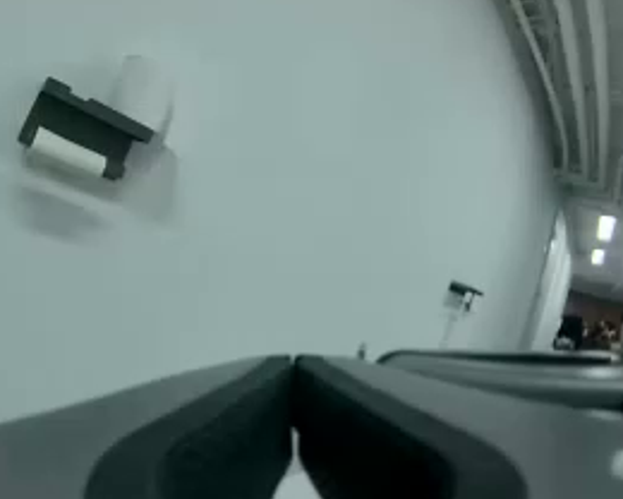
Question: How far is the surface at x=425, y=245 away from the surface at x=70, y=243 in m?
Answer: 1.22 m.

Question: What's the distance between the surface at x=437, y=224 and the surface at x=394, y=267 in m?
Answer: 0.33 m.

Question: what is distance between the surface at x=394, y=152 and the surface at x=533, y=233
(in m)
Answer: 2.47 m.

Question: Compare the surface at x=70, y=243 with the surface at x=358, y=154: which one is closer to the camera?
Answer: The surface at x=70, y=243.

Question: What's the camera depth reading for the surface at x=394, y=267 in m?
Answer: 1.27 m.

